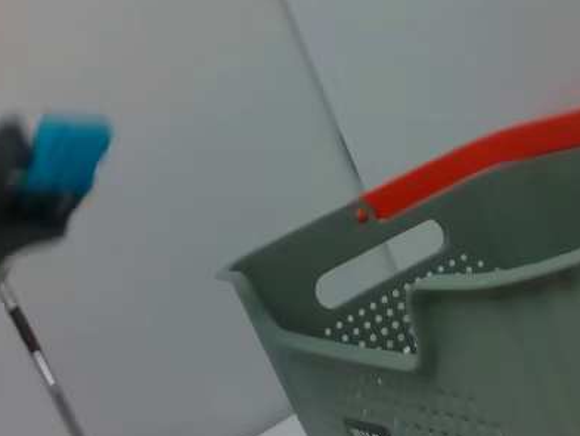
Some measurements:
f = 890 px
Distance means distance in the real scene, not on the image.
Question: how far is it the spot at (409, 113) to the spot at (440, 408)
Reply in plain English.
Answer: Best guess: 471 mm.

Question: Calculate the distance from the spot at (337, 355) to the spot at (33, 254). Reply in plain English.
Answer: Roughly 453 mm in a straight line.

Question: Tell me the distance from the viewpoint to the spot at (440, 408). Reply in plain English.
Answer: I'd estimate 362 mm.

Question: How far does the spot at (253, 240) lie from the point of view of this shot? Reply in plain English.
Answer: Close to 870 mm.

